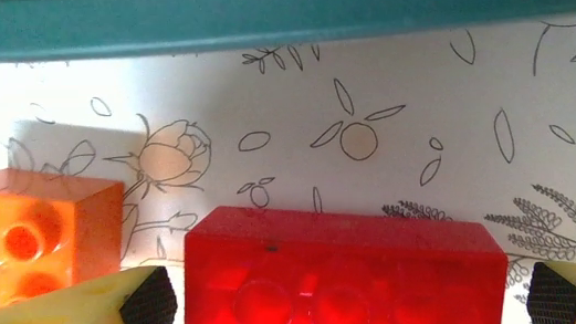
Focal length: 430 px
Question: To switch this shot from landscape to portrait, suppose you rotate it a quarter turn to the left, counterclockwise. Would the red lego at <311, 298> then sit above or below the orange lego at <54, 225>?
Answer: Above.

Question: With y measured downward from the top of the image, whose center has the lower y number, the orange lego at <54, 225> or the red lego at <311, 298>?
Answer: The orange lego.

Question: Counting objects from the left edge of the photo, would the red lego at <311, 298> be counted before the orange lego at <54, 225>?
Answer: No.

